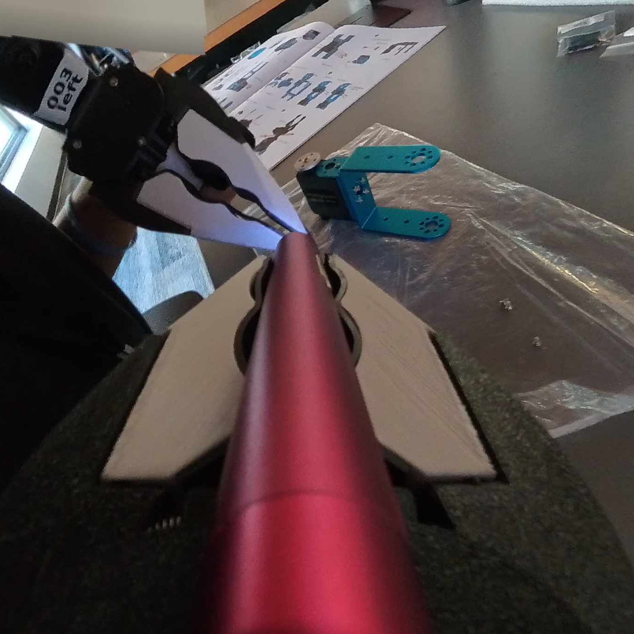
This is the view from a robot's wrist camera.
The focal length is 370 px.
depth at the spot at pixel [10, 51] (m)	0.15
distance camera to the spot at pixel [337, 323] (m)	0.08
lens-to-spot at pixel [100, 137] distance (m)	0.21
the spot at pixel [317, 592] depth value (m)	0.04
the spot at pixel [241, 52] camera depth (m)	1.06
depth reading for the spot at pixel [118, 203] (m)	0.22
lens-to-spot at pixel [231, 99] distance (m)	0.55
